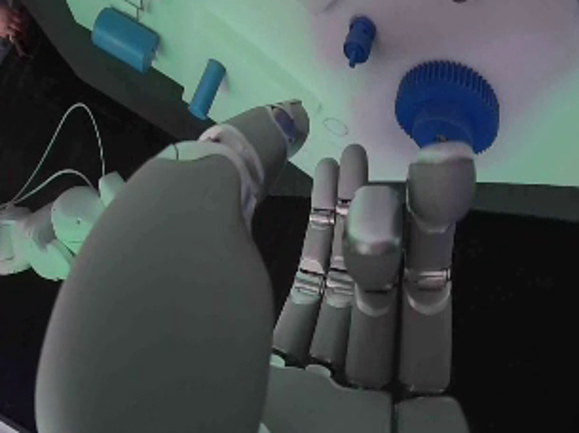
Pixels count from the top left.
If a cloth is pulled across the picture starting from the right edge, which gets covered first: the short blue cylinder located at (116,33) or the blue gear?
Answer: the blue gear
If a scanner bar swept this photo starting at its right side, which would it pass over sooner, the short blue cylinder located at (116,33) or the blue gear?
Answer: the blue gear
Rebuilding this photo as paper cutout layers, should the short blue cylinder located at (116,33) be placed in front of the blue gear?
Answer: no
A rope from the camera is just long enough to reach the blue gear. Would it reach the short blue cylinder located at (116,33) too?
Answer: no
